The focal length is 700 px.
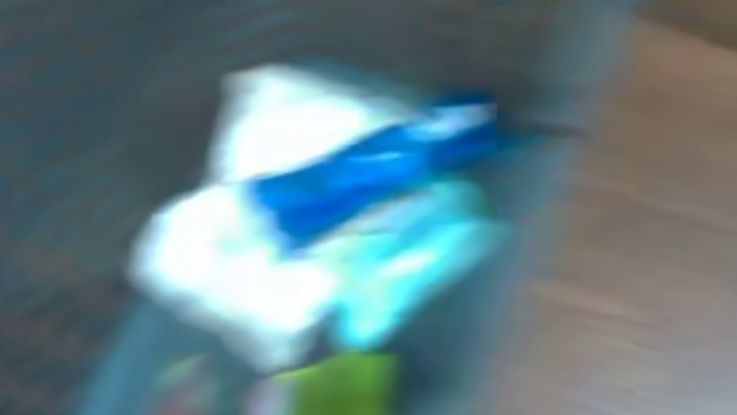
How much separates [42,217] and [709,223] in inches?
17.80

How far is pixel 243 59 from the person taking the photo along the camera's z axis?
0.540 meters

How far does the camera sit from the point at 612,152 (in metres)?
0.553

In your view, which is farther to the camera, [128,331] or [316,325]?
[128,331]

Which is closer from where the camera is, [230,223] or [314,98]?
[230,223]

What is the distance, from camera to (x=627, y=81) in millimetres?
579

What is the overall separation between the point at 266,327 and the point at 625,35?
0.389m

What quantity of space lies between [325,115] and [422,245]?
132mm

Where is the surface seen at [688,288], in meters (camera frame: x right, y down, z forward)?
(0.241, 0.060, 0.496)

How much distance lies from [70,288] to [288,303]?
0.128 m

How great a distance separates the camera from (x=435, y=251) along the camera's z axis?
0.478 meters

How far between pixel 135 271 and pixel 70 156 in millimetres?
104

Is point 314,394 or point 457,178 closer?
point 314,394

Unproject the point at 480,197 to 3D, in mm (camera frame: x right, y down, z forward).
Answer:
(81, -7, 501)

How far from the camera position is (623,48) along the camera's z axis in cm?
59.3

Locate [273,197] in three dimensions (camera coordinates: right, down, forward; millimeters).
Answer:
(-58, -5, 469)

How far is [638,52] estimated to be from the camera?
58.9cm

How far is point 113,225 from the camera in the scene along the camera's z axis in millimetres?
478

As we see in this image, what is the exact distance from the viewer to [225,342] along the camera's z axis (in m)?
0.504

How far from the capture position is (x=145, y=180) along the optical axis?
49.1cm

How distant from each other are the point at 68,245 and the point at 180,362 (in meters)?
0.111

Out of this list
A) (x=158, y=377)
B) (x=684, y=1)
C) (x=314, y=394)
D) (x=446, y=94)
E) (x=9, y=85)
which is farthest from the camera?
(x=684, y=1)

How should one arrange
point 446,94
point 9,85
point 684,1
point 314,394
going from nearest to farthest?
point 9,85 < point 314,394 < point 446,94 < point 684,1
